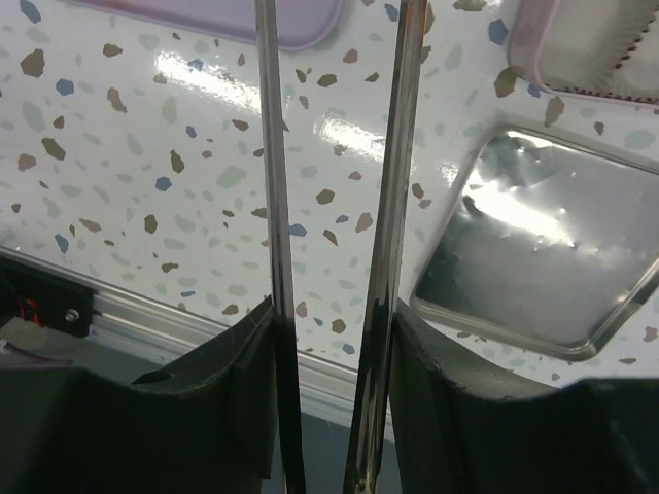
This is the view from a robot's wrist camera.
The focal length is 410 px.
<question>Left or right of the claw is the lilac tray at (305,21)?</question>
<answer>left</answer>
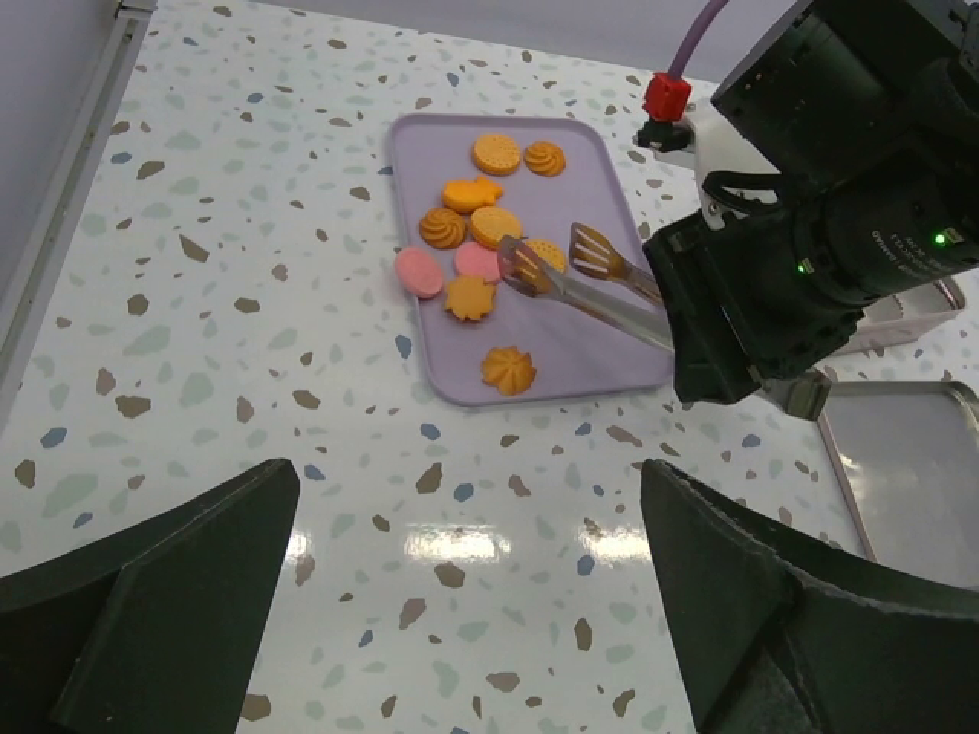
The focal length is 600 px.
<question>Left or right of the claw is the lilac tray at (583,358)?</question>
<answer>right</answer>
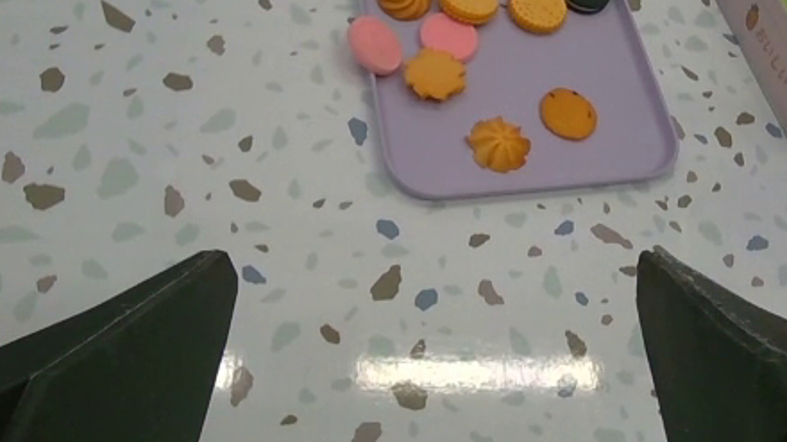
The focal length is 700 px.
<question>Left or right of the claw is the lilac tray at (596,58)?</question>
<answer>right</answer>
